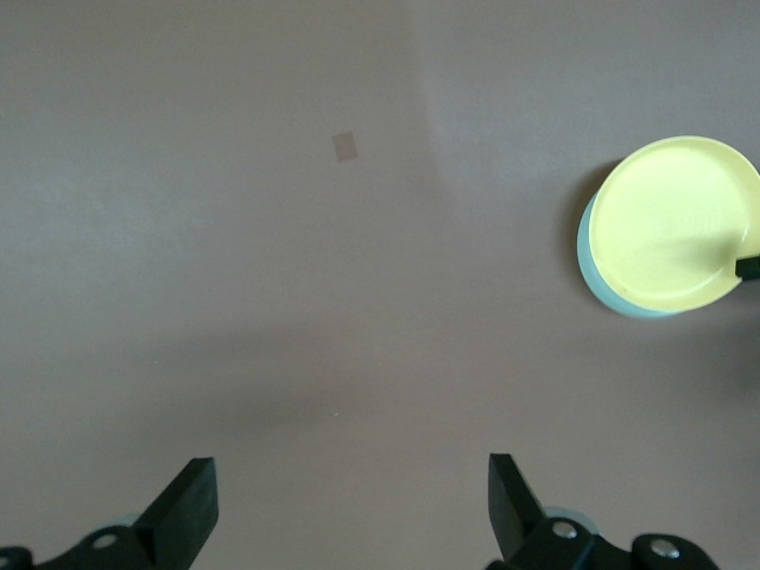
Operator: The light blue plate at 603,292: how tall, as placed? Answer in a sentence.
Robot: It's 24 millimeters tall.
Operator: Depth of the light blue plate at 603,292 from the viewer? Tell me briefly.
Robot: Around 524 millimeters.
